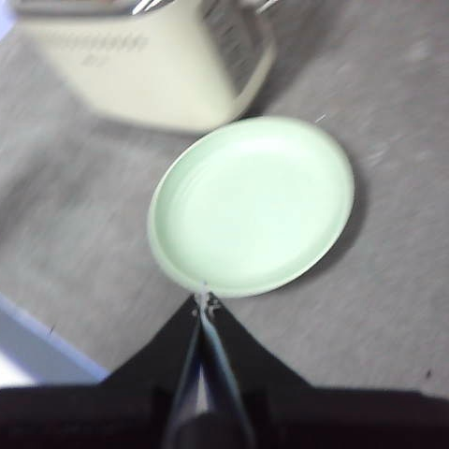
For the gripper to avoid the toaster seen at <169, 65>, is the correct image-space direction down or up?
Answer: Down
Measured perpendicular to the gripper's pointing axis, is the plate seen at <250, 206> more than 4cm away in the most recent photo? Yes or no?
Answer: Yes
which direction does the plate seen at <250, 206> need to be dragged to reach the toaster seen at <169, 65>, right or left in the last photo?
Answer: Left
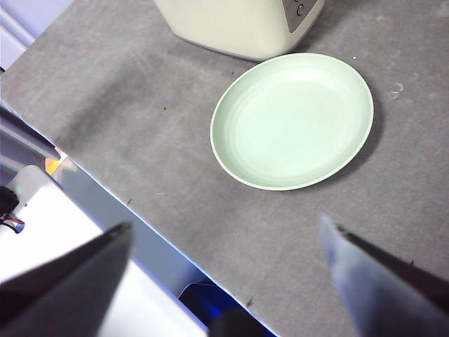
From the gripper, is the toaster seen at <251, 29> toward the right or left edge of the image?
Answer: Right
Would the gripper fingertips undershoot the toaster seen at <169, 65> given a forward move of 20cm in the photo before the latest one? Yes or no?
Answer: Yes
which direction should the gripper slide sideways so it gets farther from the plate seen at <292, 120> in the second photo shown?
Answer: Left
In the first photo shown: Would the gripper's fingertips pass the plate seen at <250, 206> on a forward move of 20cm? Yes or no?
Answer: No
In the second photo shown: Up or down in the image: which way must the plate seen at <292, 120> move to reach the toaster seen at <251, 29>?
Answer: Up
